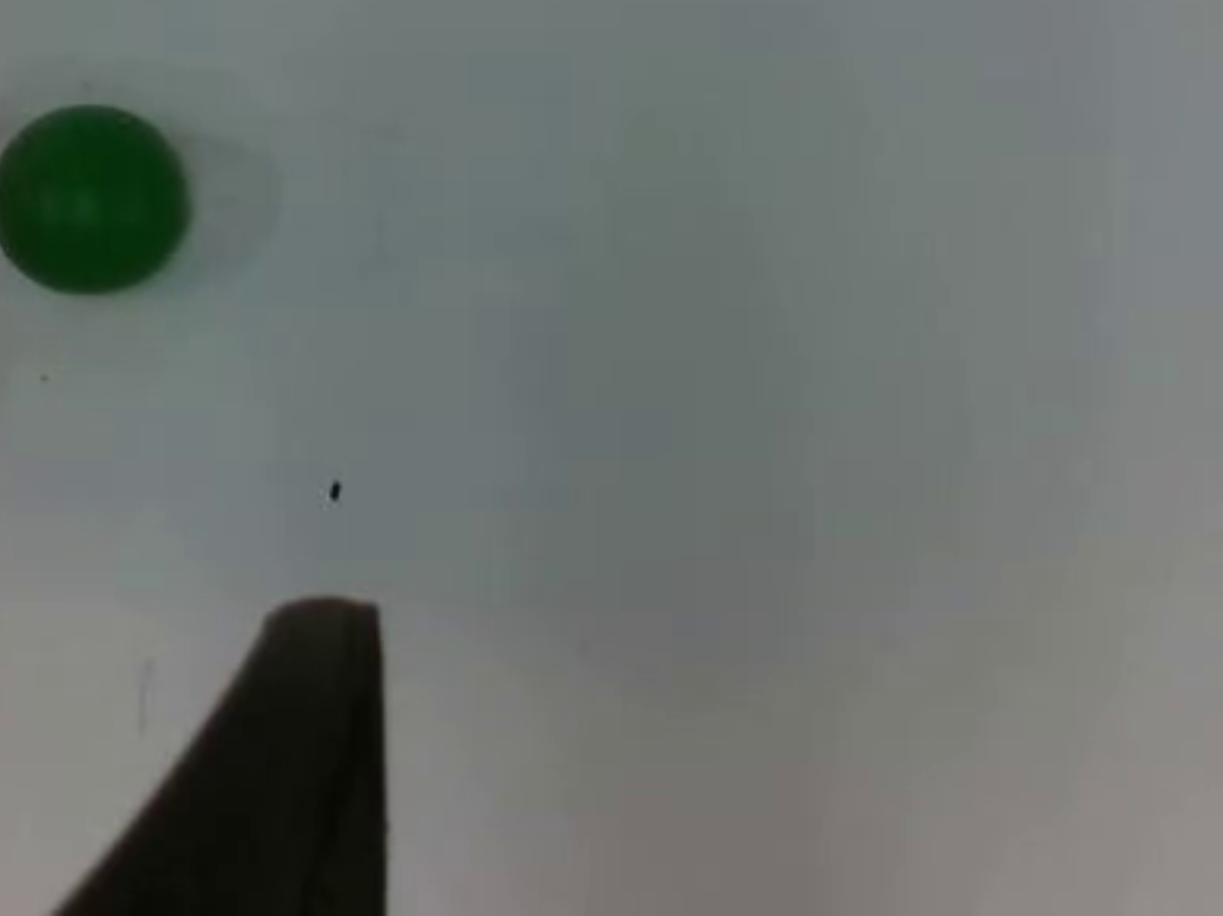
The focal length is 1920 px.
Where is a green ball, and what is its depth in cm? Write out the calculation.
Location: (83, 185)
Opposite edges: (90, 106), (90, 293)
Apparent size = 293 - 106 = 187 px
True size ≈ 4.1 cm
Distance = focal length · true size / apparent size = 1920 · 4.1 / 187 = 42.1 cm
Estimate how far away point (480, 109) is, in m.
0.471
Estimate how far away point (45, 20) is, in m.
0.479
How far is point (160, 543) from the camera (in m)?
0.425
